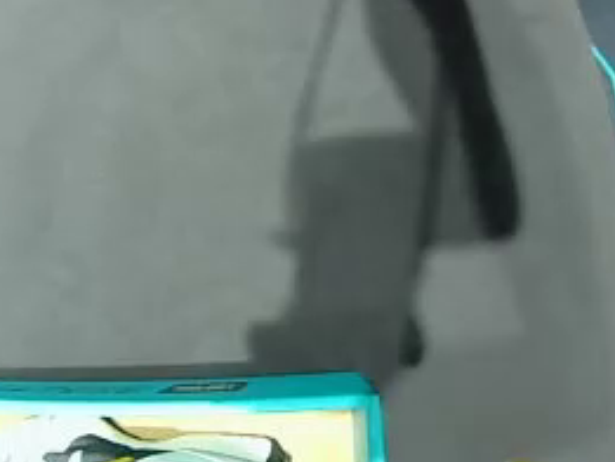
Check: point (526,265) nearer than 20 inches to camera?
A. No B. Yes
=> B
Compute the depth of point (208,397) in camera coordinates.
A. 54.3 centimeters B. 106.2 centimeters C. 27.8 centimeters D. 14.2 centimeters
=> C
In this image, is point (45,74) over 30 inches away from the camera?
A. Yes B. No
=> B
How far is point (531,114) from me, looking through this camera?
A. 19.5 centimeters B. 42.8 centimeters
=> B
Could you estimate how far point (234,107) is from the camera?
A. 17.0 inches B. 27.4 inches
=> A
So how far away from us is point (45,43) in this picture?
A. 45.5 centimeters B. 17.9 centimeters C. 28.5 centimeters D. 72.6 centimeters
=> A
